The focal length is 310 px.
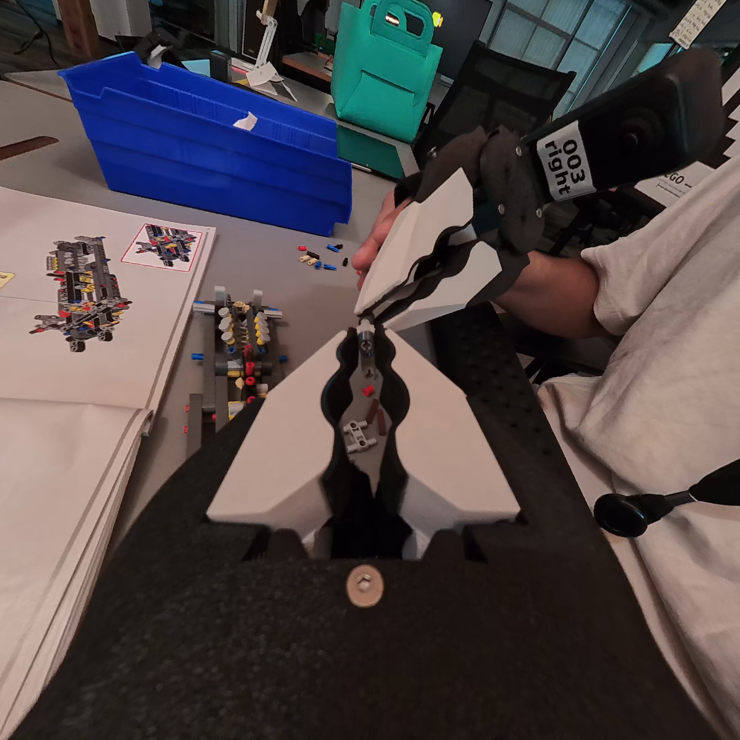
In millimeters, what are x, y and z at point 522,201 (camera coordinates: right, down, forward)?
(97, -106, 197)

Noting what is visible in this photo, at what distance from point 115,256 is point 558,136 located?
362 millimetres

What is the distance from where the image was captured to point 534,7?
4.742m

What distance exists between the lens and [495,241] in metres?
0.192

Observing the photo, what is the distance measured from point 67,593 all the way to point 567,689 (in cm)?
19.3

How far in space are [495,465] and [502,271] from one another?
0.159 m

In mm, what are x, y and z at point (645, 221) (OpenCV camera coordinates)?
(2441, -1319, 2748)

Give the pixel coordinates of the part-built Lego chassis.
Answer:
[240, 344]

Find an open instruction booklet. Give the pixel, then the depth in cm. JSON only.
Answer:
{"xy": [80, 300], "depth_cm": 24.4}

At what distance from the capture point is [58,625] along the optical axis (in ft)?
0.426

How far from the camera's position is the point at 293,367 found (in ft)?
0.880

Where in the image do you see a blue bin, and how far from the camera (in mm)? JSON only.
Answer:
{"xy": [212, 148], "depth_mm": 343}

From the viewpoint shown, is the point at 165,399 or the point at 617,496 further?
the point at 617,496

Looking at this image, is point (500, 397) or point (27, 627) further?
point (500, 397)

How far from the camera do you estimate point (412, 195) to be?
176mm

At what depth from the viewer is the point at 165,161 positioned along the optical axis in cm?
34.7

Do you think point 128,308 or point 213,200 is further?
point 213,200

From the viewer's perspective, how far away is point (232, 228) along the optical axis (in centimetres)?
38.7

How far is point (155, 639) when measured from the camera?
4.4 cm

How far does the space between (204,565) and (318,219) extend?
442 mm
